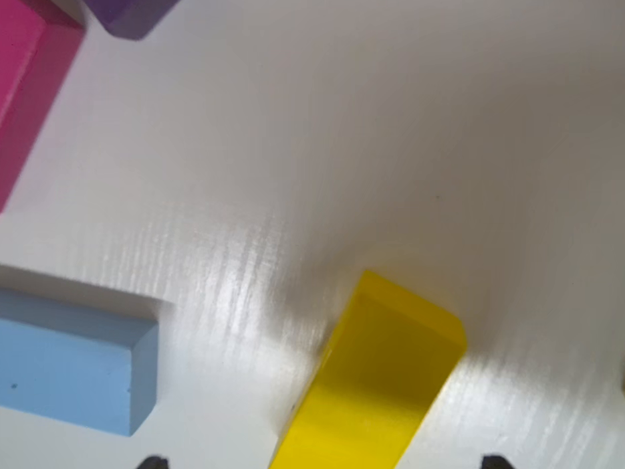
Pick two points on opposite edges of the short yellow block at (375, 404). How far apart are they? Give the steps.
Real span ≈ 3.0 cm
Endpoints: (316, 373), (419, 428)
Span in pixels = √((419 − 316)² + (428 − 373)²) = 117 px
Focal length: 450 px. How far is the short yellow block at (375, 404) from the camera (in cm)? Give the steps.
Distance = focal length × real span / span in pixels = 450 × 3.0 / 117 = 11.5 cm
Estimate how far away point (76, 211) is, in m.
0.13
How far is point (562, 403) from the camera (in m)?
0.13
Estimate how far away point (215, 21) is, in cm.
11.3
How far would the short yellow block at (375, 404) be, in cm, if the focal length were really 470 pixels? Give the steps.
Distance = focal length × real span / span in pixels = 470 × 3.0 / 117 = 12.1 cm
